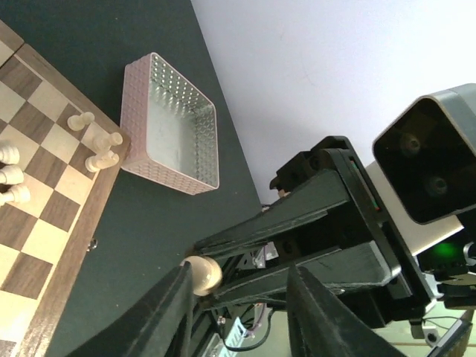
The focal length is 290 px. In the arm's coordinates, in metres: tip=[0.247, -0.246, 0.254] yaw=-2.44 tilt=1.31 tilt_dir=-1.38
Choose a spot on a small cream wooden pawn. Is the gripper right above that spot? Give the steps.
Small cream wooden pawn: at (207, 274)
Going straight down, the gripper lands: left of the image
Gap right in the image ≈ 0.004 m
Gap up in the image ≈ 0.005 m
Image right, in the arm's axes = (cos(yaw), sin(yaw)) = (cos(-2.44), sin(-2.44)) = (-0.764, -0.645)
Image up, in the arm's axes = (-sin(yaw), cos(yaw)) = (0.645, -0.764)
Move = gap right × image right + gap up × image up = 0.004 × (-0.764, -0.645) + 0.005 × (0.645, -0.764) = (0.000, -0.006) m
Goal = tip + move = (0.247, -0.246) + (0.000, -0.006) = (0.247, -0.252) m
Length of the move = √(0.000² + (-0.006)²) = 0.006 m
Lined up (within 0.02 m)? 0.006 < 0.02, so yes
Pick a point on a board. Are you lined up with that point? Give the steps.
Board: at (47, 232)
Going straight down, the gripper lands: left of the image
Gap right in the image ≈ 0.041 m
Gap up in the image ≈ 0.074 m
Image right, in the arm's axes = (cos(yaw), sin(yaw)) = (cos(-2.44), sin(-2.44)) = (-0.764, -0.645)
Image up, in the arm's axes = (-sin(yaw), cos(yaw)) = (0.645, -0.764)
Move = gap right × image right + gap up × image up = 0.041 × (-0.764, -0.645) + 0.074 × (0.645, -0.764) = (0.016, -0.083) m
Goal = tip + move = (0.247, -0.246) + (0.016, -0.083) = (0.263, -0.329) m
Length of the move = √(0.016² + (-0.083)²) = 0.085 m
Lined up (within 0.02 m)? 0.085 ≥ 0.02, so no
